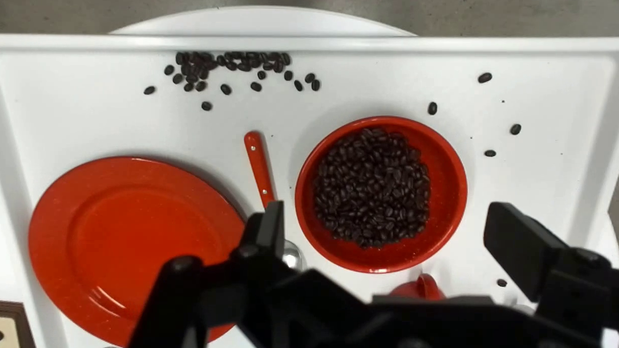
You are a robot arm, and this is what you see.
Estimate depth: the point at (113,286). 17.8 inches.
Which is further into the scene, the plate seen at (136,232) or the point at (556,72)? The plate seen at (136,232).
how far apart the plate seen at (136,232) and the red-handled spoon seen at (259,166) 6.7 inches.
Quick sanity check: the red-handled spoon seen at (259,166) more than 20 inches out from the camera? No.
Can you measure the point at (574,122) to the point at (360,226)? 9.5 inches.
